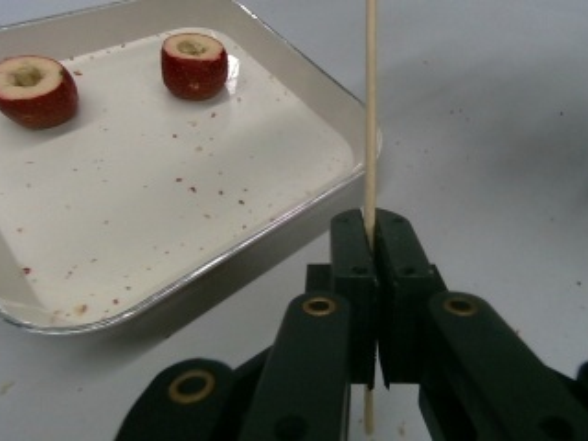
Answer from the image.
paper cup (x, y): Paper cup not visible.
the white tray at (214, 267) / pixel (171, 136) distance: 76 mm.
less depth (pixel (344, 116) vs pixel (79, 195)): Pixel (79, 195).
